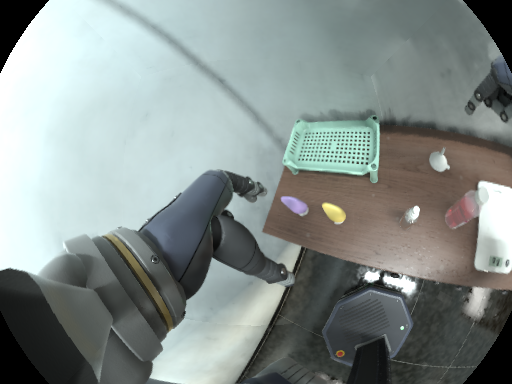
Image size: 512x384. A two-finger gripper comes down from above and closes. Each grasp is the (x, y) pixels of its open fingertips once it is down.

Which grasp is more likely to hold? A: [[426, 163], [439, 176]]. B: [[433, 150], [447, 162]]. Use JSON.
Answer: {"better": "B", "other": "misses"}

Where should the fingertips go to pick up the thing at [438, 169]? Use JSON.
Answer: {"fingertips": [[434, 149], [448, 160]]}

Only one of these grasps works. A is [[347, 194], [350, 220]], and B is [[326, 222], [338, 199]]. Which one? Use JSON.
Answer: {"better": "B", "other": "misses"}

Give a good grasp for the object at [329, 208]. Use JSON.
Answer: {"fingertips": [[329, 219], [336, 203]]}

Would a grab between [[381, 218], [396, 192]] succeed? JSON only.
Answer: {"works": false, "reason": "misses"}

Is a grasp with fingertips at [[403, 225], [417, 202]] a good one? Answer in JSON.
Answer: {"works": true}

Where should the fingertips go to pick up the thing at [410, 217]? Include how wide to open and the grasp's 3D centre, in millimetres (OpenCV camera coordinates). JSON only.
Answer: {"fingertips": [[405, 207], [418, 222]], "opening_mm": 42, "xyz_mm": [302, 45, 229]}

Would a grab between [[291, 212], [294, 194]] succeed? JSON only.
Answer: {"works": true}

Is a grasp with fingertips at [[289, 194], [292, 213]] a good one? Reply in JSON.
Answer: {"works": true}

